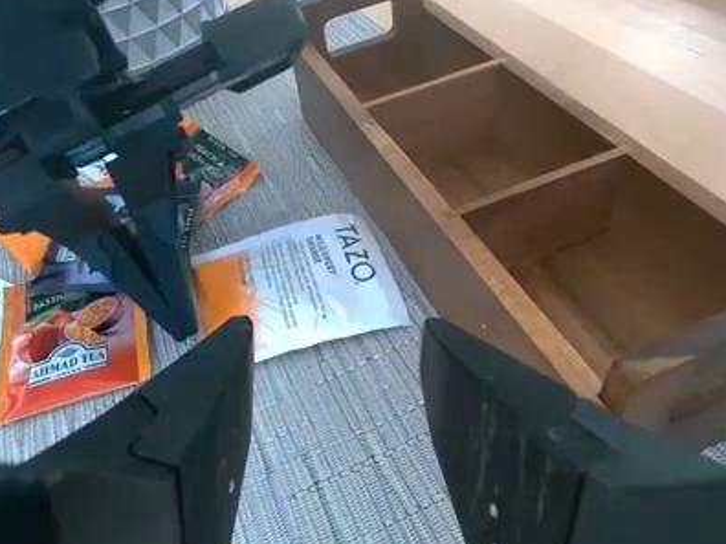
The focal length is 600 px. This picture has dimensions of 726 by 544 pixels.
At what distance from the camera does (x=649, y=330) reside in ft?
0.696

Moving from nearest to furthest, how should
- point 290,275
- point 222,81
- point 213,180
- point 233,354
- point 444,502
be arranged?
point 233,354 < point 444,502 < point 222,81 < point 290,275 < point 213,180

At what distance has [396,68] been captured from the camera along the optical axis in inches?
11.95

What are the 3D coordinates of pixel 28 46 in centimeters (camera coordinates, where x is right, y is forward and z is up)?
(-9.1, 15.2, 6.2)

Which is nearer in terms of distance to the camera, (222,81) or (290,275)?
(222,81)

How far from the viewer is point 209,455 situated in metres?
0.068

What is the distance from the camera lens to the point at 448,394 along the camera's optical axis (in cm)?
9.9

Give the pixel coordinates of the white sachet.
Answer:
(307, 275)

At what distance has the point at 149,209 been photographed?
8.21 inches

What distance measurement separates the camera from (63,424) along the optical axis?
209 mm

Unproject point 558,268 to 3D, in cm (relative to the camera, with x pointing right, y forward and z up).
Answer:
(7.0, 22.8, 0.1)

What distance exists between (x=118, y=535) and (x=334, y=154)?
255mm

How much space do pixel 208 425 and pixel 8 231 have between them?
168 mm

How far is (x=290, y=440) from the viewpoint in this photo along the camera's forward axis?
198mm

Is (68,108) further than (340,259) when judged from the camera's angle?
No

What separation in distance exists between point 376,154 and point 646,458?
0.154 m

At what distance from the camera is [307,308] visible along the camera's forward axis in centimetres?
23.7

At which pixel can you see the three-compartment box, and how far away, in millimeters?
(563, 202), 207 millimeters

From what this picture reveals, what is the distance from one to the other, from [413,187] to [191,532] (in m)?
0.141
